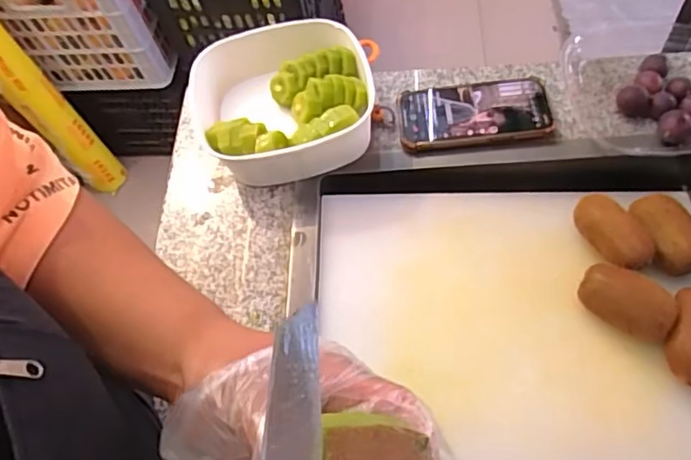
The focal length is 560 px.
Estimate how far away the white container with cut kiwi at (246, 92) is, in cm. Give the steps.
Opposite edges: (186, 99), (375, 99)
Real size across the line of sight ≈ 19.5 cm
Apparent size = 375 − 186 = 189 px
Distance = focal length × real size / apparent size = 560 × 19.5 / 189 = 57.8 cm
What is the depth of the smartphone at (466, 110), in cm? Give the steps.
Opposite edges: (397, 123), (549, 105)
Real size across the line of sight ≈ 15.9 cm
Apparent size = √((549 − 397)² + (123 − 105)²) = 153 px
Distance = focal length × real size / apparent size = 560 × 15.9 / 153 = 58.2 cm
